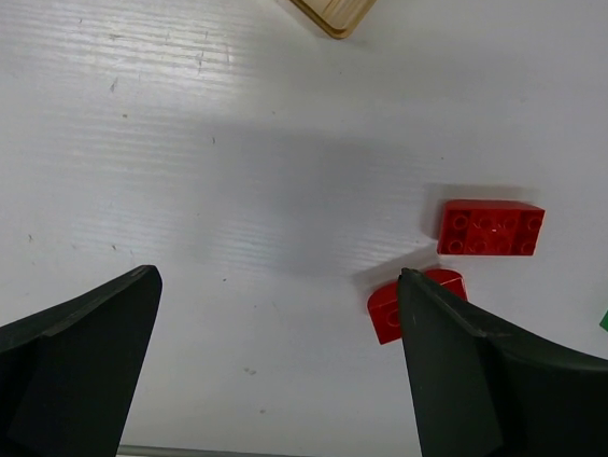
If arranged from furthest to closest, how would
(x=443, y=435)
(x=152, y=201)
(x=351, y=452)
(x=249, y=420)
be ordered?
(x=351, y=452), (x=249, y=420), (x=152, y=201), (x=443, y=435)

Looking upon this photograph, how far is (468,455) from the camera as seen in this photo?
0.085 meters

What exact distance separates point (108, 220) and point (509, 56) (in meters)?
0.259

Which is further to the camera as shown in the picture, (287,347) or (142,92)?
(287,347)

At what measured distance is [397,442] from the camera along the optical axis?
0.351 metres

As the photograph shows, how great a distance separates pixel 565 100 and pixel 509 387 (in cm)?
25.0

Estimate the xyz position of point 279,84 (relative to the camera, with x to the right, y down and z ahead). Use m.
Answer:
(-0.014, -0.081, 0.240)

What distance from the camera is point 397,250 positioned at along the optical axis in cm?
28.5

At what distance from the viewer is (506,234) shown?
268 mm

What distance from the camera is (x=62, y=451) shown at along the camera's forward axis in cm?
8.9

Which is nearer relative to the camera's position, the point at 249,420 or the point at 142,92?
the point at 142,92

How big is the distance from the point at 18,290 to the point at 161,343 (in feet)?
0.327

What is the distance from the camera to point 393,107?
0.251 metres

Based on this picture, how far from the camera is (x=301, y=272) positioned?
284 mm

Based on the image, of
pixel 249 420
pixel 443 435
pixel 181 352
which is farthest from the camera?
pixel 249 420

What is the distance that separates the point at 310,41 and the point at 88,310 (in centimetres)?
19.0

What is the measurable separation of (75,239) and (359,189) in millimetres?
182

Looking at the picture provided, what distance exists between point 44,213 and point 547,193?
0.320m

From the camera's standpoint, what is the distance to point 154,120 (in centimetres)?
24.0

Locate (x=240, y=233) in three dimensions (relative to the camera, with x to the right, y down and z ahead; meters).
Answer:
(-0.041, 0.003, 0.270)

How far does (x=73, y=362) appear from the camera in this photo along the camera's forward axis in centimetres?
9.3

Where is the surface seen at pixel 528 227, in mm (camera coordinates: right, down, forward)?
(139, 0, 265)

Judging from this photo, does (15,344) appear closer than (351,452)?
Yes
